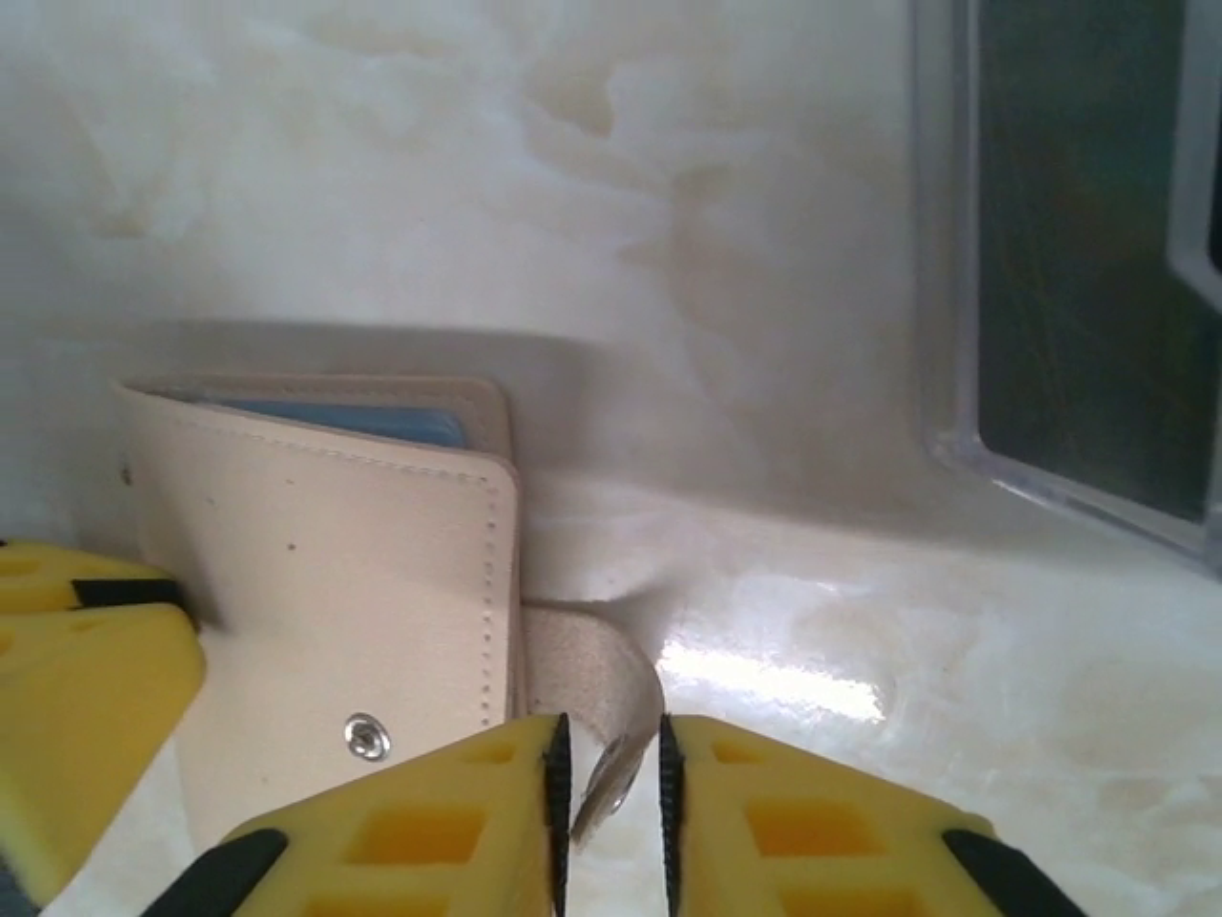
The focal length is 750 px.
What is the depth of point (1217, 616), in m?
0.108
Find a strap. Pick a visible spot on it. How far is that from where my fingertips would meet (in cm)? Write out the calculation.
Where the fingertips would meet: pixel (616, 750), depth ≈ 9.3 cm
Strap: pixel (592, 673), depth ≈ 13.2 cm
Ahead = object depth - fingertip depth = 13.2 - 9.3 = 3.9 cm
Right of the fingertips ≈ -0.4 cm
Down from the fingertips ≈ 0.1 cm
Total distance = sqrt(ahead^2 + right^2 + down^2) = sqrt(3.9^2 + (-0.4)^2 + 0.1^2) = 3.9 cm
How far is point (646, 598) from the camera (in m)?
0.129
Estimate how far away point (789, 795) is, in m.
0.070
